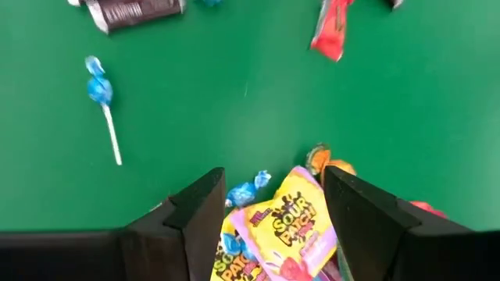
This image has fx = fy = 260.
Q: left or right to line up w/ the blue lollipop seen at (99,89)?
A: left
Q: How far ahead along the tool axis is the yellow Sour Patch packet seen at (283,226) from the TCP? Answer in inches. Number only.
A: 2.7
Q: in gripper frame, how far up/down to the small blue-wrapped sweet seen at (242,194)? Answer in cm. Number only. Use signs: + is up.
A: -6.3
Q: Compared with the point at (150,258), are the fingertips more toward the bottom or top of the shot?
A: top
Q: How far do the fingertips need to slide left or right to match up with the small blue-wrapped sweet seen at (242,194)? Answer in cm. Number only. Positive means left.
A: 1.6
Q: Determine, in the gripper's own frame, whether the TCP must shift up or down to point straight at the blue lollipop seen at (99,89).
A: up
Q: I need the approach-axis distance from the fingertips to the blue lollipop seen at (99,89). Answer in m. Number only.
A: 0.118
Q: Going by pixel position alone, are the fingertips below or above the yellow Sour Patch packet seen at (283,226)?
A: above
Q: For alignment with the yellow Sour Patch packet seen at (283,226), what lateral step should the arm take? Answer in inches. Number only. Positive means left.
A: -0.7
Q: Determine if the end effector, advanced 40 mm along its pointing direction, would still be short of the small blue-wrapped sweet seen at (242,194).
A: yes
